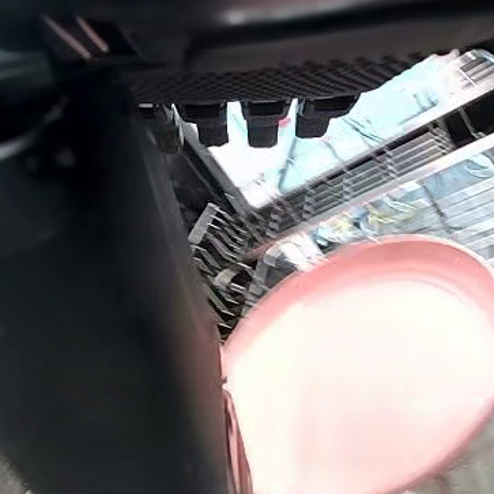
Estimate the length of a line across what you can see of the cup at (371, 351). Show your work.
Actual span ≈ 17.2 cm
Endpoints: (344, 247), (408, 489)
Span in pixels = √((408 − 344)² + (489 − 247)²) = 250 px
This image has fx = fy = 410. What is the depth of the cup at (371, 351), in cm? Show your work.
Depth = focal length × actual span ÷ span in pixels = 410 × 17.2 ÷ 250 = 28.2 cm
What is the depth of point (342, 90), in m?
0.083
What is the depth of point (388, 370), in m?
0.260
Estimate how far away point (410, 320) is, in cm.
27.4
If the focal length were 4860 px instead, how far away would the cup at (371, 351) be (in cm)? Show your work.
Depth = focal length × actual span ÷ span in pixels = 4860 × 17.2 ÷ 250 = 334.4 cm
